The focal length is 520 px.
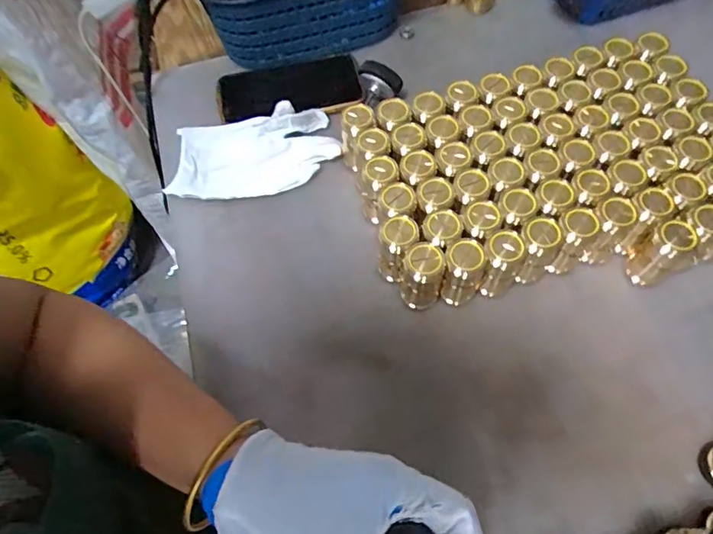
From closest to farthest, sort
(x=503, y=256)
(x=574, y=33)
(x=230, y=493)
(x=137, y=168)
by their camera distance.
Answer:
(x=230, y=493), (x=503, y=256), (x=574, y=33), (x=137, y=168)

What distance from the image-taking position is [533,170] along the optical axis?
43.8 centimetres

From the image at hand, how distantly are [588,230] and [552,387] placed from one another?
12.7 centimetres

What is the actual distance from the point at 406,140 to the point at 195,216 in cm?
21.1

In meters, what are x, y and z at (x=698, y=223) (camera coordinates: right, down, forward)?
(0.266, -0.034, 0.403)

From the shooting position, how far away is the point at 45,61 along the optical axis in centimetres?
65.5

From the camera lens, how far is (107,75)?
2.395 ft

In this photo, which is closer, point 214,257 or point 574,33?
point 214,257

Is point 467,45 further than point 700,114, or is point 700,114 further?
point 467,45

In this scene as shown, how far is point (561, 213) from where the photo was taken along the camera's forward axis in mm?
415

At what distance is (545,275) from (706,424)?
160 mm

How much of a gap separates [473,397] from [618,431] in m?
0.109

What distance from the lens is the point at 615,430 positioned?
395 mm

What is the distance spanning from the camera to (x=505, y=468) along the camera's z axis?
1.271 ft

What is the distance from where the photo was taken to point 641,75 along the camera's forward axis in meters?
0.481

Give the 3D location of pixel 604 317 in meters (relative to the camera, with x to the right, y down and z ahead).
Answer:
(0.208, 0.043, 0.436)

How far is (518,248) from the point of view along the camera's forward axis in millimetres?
399

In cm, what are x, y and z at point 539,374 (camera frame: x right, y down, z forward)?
(14.7, 8.6, 41.8)

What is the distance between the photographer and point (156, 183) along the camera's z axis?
827 mm

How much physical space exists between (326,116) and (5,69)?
1.653 feet

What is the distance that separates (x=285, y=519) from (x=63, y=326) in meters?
0.194

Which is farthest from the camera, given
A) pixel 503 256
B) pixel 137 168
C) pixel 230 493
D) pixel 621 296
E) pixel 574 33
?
pixel 137 168

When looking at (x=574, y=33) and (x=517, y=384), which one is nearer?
(x=517, y=384)
